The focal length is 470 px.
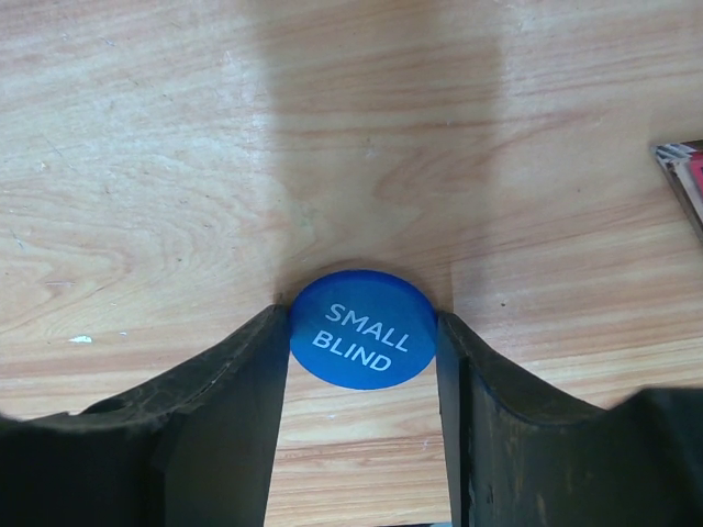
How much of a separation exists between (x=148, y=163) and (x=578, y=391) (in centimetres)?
15.6

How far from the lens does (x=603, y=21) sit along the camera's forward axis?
97mm

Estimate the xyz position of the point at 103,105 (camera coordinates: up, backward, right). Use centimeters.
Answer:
(3.8, -11.7, -6.0)

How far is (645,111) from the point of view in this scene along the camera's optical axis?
4.20 inches

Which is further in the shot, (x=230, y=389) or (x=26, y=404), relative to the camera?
(x=26, y=404)

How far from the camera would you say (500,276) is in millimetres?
137

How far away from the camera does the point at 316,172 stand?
0.404 ft

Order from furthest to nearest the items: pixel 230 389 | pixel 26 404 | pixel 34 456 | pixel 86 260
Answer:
1. pixel 26 404
2. pixel 86 260
3. pixel 230 389
4. pixel 34 456

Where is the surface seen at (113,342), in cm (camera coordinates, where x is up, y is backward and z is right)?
(-2.7, -16.5, -8.1)

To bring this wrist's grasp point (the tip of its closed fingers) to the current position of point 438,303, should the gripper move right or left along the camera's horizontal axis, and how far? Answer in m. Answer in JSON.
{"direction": "right", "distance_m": 0.024}

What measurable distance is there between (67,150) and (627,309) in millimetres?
165

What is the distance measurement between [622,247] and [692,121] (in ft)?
0.121

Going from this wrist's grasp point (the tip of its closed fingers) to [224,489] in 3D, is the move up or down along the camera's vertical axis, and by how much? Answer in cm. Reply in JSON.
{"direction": "down", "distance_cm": 2.4}

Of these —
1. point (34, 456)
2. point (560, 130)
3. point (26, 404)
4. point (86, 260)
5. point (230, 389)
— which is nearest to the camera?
point (34, 456)

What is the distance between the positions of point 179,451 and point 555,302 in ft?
0.375

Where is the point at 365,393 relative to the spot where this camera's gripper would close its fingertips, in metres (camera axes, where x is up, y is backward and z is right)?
(-0.030, -0.022, 0.002)

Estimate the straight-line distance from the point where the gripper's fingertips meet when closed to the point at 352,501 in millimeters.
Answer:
112

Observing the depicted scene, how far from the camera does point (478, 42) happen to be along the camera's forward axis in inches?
4.00

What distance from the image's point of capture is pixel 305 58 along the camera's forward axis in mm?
107

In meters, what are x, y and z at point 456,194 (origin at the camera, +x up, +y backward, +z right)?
(0.018, -0.123, 0.028)

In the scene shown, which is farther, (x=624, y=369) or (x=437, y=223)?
(x=624, y=369)

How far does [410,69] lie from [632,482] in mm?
94

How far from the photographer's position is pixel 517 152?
4.53 inches

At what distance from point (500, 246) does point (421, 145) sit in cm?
3.8

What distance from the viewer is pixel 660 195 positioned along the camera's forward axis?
11.8 centimetres

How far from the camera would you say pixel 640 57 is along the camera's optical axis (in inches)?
3.94

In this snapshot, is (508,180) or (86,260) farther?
(86,260)
